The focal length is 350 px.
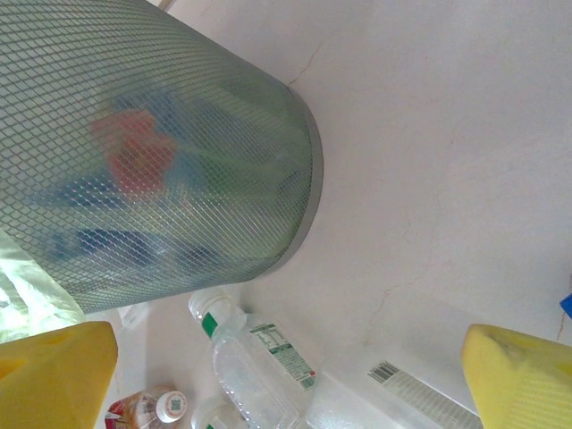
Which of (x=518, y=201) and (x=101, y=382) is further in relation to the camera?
(x=518, y=201)

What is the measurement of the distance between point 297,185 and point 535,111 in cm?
16.3

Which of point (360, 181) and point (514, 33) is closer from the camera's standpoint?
point (514, 33)

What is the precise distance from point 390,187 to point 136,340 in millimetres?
441

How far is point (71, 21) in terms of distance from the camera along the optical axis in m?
0.16

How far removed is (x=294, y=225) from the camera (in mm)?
295

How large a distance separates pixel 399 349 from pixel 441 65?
20.5 cm

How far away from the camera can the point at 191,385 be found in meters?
0.42

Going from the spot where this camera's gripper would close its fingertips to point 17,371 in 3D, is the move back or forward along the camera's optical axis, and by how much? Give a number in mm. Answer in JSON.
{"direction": "back", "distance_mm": 27}

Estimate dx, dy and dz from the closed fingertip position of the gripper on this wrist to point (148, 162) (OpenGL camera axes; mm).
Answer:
(-72, 61, -89)

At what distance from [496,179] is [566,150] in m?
0.04

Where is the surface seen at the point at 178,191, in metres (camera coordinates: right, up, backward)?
(-0.059, 0.013, -0.196)

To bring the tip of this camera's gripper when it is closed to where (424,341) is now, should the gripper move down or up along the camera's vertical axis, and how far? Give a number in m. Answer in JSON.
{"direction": "down", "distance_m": 0.055}

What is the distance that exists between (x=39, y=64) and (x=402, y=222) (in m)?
0.23

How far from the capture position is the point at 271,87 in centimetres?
29.9

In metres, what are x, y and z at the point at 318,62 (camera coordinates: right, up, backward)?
(0.031, 0.137, -0.315)

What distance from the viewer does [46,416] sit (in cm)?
7.0

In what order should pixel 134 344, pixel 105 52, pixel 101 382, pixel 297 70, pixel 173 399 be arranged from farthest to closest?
pixel 134 344 → pixel 173 399 → pixel 297 70 → pixel 105 52 → pixel 101 382

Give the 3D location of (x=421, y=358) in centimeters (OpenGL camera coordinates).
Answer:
(9.6, -10.1, -24.4)

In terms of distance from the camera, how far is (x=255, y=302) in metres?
0.36

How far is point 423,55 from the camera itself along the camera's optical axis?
253 millimetres

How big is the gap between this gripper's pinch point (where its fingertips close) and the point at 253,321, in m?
0.24

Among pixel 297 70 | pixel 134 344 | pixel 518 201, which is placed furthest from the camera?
pixel 134 344

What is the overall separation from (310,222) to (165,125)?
15.9 centimetres

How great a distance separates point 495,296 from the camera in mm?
217

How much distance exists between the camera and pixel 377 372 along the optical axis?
0.23m

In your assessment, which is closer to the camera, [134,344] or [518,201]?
[518,201]
